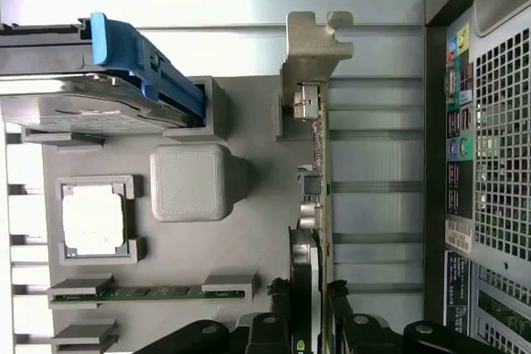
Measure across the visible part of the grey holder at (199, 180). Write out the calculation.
Physical size ≈ 2.8 cm
Opposite edges: (197, 144), (200, 220)
Size in the image = √((200 - 197)² + (220 - 144)²) = 76 px
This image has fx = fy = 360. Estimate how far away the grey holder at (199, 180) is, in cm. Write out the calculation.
Distance = focal length × physical size / size in the image = 360 × 2.8 / 76 = 13.3 cm
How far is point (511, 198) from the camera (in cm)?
18.3
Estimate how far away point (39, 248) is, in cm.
28.4
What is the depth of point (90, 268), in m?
0.274
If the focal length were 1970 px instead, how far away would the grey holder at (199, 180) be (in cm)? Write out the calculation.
Distance = focal length × physical size / size in the image = 1970 × 2.8 / 76 = 72.6 cm
